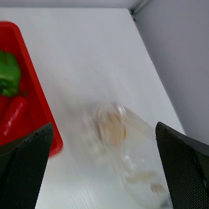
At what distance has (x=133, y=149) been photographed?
0.55 metres

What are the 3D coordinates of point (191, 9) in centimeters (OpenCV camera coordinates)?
(30.1, -32.9, 58.7)

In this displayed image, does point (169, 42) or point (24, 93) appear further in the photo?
point (169, 42)

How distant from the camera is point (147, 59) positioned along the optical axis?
2.341ft

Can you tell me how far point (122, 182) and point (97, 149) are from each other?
122 millimetres

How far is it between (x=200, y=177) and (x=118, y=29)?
664mm

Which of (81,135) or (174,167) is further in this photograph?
(81,135)

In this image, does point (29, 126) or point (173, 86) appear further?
point (173, 86)

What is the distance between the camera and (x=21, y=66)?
0.36m

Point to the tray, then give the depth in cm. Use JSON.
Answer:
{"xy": [26, 56], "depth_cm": 35.7}

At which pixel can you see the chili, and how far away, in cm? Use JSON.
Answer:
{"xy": [8, 122], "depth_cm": 35.1}

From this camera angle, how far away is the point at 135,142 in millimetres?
556

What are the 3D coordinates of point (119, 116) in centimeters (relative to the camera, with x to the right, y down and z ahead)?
(4.7, 3.7, 54.6)

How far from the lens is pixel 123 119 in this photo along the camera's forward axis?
0.55 meters

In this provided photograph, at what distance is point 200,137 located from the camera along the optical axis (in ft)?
2.39

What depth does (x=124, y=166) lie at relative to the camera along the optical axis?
1.676 ft

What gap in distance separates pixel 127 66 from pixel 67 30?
0.802 ft

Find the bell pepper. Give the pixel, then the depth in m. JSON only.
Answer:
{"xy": [1, 73], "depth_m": 0.330}

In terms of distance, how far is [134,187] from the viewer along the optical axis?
0.51 m

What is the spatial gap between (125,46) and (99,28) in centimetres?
12.0
